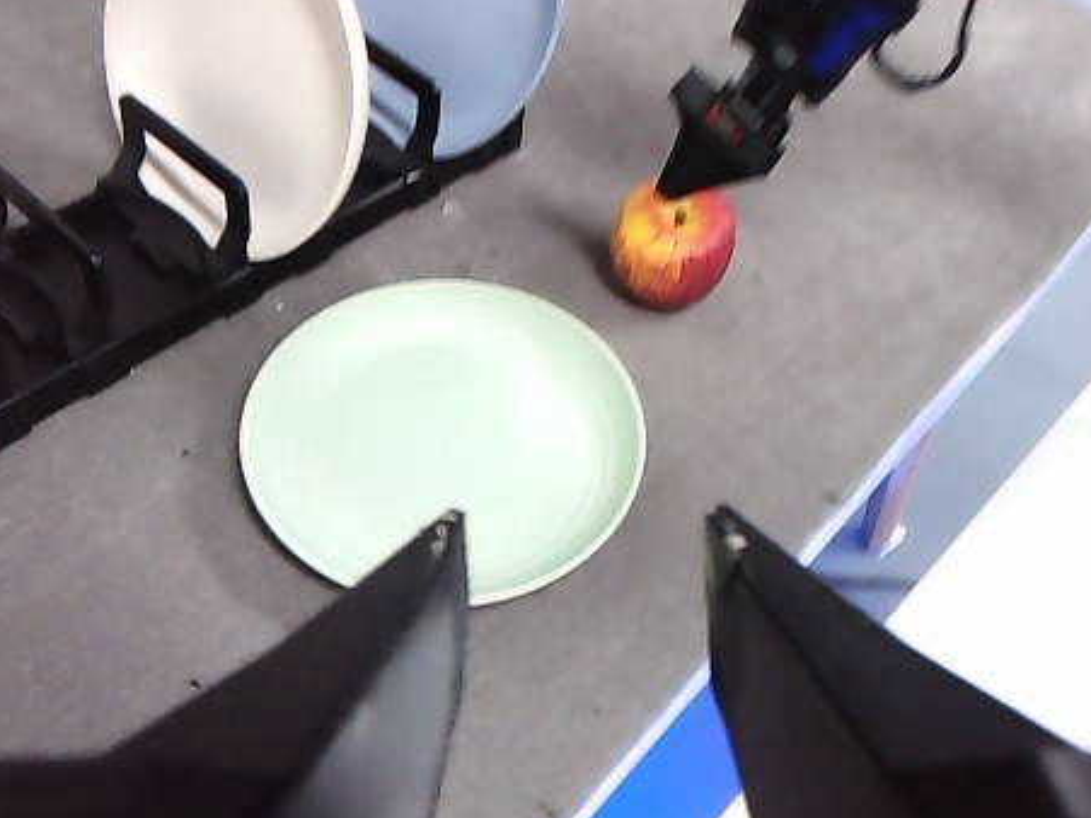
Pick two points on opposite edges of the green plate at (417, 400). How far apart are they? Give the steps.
Actual span: about 20.0 cm
Opposite edges: (245, 408), (643, 467)
Apparent span = sqrt((643 - 245)^2 + (467 - 408)^2) = 402 px
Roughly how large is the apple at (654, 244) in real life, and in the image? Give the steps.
Actual span: about 6.9 cm
Opposite edges: (610, 240), (730, 253)
Apparent span = sqrt((730 - 610)^2 + (253 - 240)^2) = 121 px
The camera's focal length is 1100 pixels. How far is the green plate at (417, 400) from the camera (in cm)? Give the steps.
Depth = focal length * actual span / apparent span = 1100 * 20.0 / 402 = 54.7 cm
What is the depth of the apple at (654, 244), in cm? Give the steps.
Depth = focal length * actual span / apparent span = 1100 * 6.9 / 121 = 62.7 cm
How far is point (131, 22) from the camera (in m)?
0.63
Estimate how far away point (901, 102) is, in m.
0.82
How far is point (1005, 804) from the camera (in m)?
0.06
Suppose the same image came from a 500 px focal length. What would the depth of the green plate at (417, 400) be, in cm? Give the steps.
Depth = focal length * actual span / apparent span = 500 * 20.0 / 402 = 24.9 cm
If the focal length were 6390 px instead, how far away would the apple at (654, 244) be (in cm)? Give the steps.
Depth = focal length * actual span / apparent span = 6390 * 6.9 / 121 = 364.4 cm
